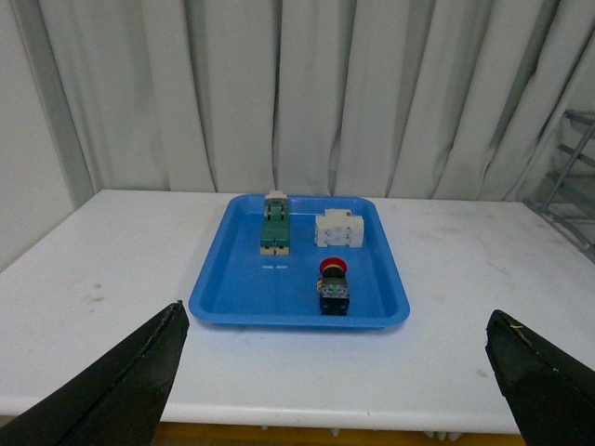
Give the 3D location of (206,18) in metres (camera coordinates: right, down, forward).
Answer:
(-0.137, -0.321, 0.561)

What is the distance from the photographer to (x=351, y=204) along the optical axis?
0.679m

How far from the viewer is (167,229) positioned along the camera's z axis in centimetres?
63.5

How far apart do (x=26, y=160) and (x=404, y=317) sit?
60.9 centimetres

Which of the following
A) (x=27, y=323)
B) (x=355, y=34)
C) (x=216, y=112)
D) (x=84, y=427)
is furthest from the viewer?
(x=216, y=112)

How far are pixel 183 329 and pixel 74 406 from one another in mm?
37

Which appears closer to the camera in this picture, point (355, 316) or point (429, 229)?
point (355, 316)

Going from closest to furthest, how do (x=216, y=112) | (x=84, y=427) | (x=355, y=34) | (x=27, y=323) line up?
(x=84, y=427), (x=27, y=323), (x=355, y=34), (x=216, y=112)

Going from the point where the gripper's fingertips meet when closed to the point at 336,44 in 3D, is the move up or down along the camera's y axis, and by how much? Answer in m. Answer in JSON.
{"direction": "up", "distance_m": 0.309}

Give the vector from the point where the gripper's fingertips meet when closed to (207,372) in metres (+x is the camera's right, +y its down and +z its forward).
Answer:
(-0.103, 0.130, 0.288)

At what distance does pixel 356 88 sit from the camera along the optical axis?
0.617 meters

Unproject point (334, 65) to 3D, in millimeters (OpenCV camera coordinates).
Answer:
(60, -262, 593)

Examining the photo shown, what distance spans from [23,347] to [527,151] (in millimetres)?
823

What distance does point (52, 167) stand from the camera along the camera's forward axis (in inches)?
25.04

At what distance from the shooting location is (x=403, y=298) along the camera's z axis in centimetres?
45.1

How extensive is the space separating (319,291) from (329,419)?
0.518 feet

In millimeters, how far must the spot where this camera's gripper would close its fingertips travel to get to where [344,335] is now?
354

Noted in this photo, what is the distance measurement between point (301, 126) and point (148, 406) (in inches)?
24.30

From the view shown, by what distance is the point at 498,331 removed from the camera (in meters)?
0.094

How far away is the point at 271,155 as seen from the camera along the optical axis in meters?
0.694

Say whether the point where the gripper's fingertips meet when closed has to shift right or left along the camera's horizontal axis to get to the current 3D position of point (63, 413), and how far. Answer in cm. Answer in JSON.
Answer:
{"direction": "left", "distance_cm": 4.8}

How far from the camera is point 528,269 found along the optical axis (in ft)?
1.833

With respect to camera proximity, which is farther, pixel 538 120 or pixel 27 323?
pixel 538 120

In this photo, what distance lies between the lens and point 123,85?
0.627m

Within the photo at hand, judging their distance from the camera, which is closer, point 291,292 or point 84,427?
point 84,427

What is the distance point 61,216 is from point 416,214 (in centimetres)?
65.1

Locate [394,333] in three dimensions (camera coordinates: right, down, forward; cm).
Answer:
(11.7, 12.5, 44.2)
